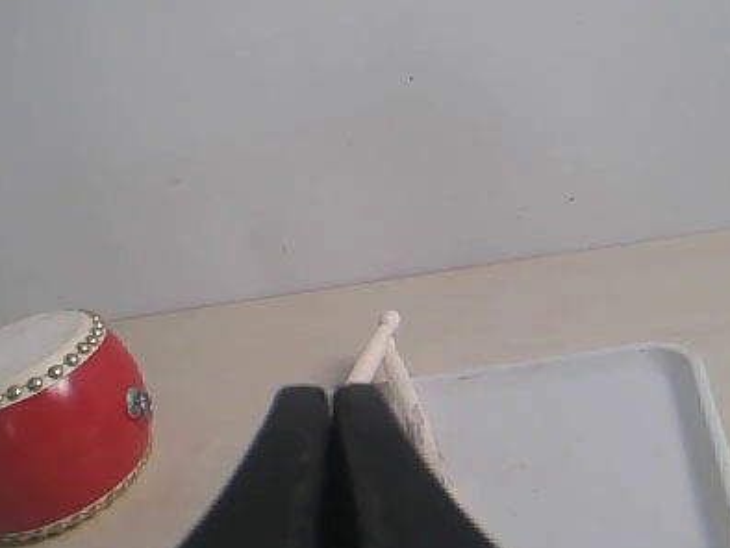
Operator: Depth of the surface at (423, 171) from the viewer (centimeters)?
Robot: 71.7 cm.
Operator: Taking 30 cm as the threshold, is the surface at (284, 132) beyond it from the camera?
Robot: Yep.
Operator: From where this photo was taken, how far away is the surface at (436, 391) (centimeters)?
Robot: 59.2 cm.
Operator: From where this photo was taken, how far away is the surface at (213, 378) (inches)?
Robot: 28.0 in.
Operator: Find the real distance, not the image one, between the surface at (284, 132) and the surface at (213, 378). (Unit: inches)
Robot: 8.0 in.
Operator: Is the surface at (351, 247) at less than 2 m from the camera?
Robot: Yep.
